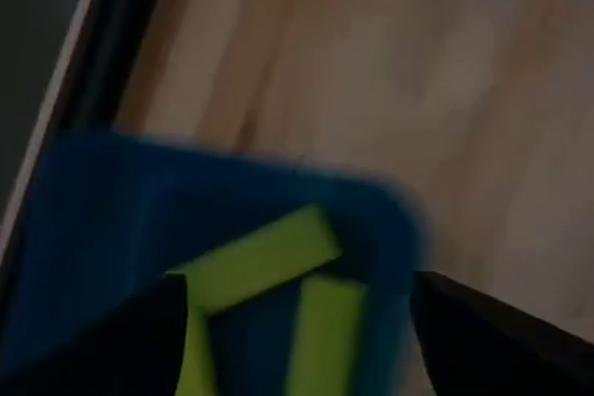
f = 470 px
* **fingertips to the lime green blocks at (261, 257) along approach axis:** 6.8 cm
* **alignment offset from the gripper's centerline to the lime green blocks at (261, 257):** 1.0 cm to the left and 2.3 cm down
